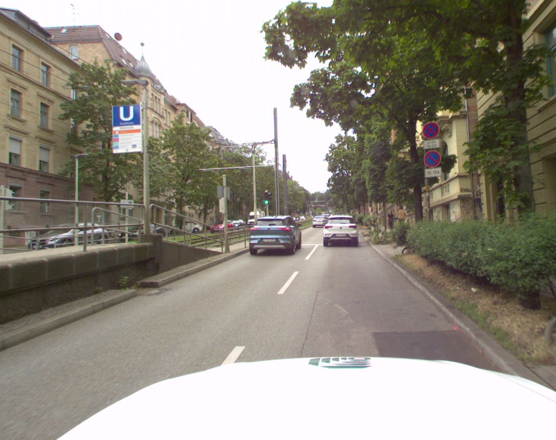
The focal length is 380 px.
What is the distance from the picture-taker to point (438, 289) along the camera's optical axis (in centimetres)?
648

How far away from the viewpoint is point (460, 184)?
52.0 ft

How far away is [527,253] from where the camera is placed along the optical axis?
11.7ft

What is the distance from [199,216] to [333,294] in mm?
48344

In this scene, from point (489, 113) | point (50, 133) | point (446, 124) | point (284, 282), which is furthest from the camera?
point (50, 133)

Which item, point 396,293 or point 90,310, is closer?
point 90,310

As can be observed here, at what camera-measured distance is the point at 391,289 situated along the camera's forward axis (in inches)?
298

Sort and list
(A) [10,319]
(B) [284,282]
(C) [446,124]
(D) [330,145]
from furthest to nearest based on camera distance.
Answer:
(D) [330,145], (C) [446,124], (B) [284,282], (A) [10,319]

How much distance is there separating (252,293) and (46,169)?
31.8m

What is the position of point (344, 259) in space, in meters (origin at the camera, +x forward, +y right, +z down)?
(13.16, 2.41, 1.37)

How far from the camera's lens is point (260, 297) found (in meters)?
7.33

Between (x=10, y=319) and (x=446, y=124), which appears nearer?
(x=10, y=319)

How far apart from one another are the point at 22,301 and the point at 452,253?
625cm

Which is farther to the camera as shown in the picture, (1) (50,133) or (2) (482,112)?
(1) (50,133)

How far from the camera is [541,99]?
456 centimetres

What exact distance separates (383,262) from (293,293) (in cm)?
536

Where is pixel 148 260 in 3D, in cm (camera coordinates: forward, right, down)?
(950, -292, 92)

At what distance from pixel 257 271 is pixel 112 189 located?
2661 cm

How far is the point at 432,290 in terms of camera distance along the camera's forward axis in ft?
21.8

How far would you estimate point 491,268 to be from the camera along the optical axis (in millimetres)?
4181

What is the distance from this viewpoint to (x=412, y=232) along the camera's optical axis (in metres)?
9.06

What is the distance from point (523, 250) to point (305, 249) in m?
14.2

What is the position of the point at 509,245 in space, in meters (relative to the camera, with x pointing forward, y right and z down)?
(3.79, 2.52, 0.28)
